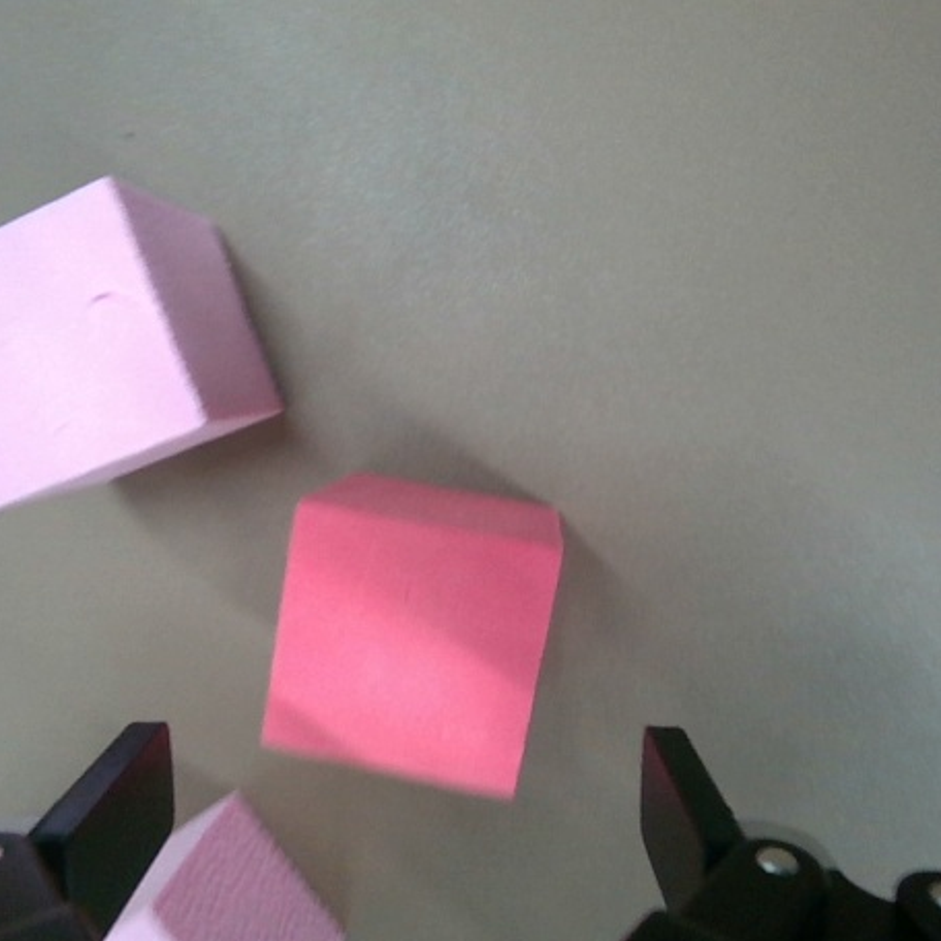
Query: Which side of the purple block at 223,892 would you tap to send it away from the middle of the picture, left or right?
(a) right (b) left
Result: a
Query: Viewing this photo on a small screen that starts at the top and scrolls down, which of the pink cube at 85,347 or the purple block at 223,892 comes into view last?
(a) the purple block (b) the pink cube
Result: a
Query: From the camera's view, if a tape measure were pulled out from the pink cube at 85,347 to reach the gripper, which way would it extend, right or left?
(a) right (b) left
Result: a
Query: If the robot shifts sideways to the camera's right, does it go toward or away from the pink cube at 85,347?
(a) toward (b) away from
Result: b
